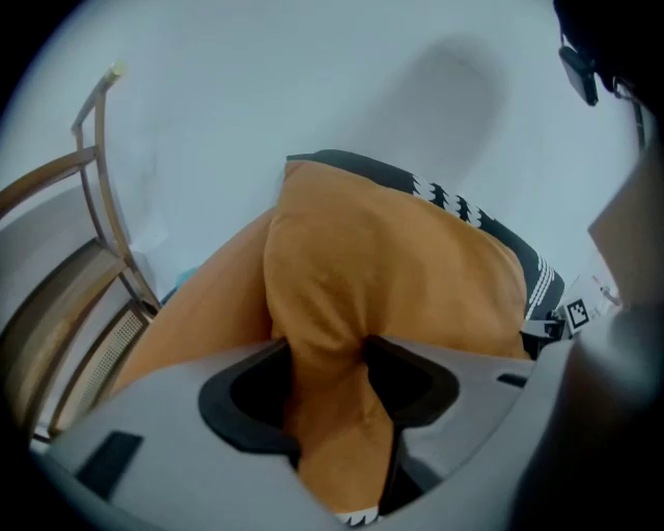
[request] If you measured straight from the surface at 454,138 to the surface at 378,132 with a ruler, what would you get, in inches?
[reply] 6.7 inches
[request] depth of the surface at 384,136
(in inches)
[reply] 9.7 inches
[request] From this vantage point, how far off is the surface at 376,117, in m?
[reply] 0.227 meters
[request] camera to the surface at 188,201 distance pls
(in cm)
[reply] 31.6 centimeters
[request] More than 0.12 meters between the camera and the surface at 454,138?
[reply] yes
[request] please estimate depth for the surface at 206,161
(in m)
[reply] 0.274 meters
